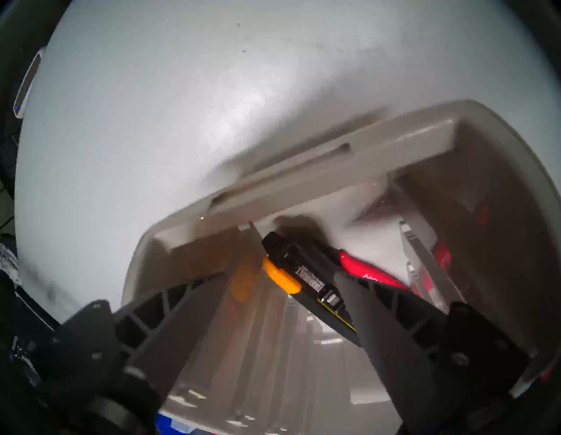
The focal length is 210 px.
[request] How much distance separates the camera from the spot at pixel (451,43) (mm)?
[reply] 84
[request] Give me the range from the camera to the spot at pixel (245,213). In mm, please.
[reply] 86
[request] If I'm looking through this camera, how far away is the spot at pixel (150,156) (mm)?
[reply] 145
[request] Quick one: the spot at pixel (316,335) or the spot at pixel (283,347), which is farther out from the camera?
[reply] spot at pixel (316,335)
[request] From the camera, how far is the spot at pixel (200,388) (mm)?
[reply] 95
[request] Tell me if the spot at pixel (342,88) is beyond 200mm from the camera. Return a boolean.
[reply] false
